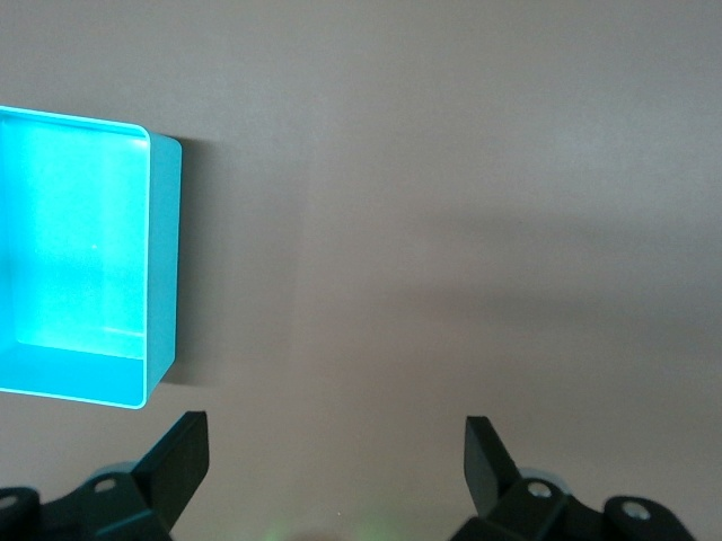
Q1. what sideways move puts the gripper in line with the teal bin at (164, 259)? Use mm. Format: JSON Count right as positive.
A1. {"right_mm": -229}

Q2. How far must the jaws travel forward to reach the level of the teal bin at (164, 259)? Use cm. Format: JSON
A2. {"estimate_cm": 35.9}

